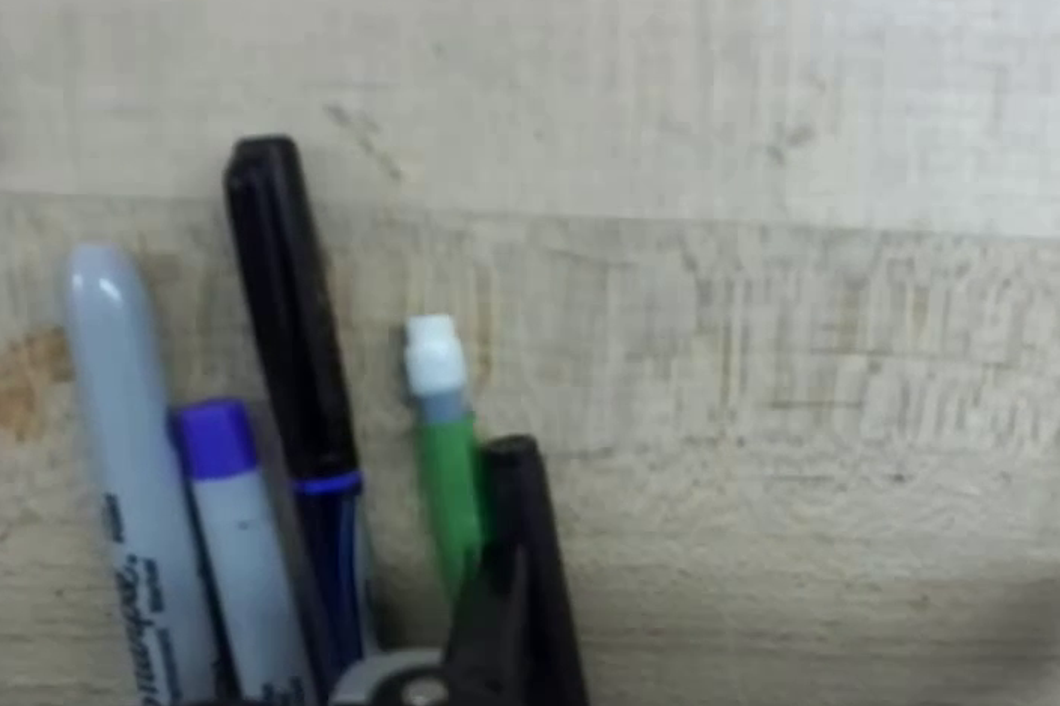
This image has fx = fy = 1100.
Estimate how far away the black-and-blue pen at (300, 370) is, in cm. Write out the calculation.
Physical span ≈ 7.3 cm
Endpoints: (255, 137), (357, 658)
Span in pixels = √((357 - 255)² + (658 - 137)²) = 531 px
Depth = focal length × physical span / span in pixels = 1100 × 7.3 / 531 = 15.1 cm
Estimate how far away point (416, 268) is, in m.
0.153
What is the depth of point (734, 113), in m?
0.149
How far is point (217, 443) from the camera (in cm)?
15.0
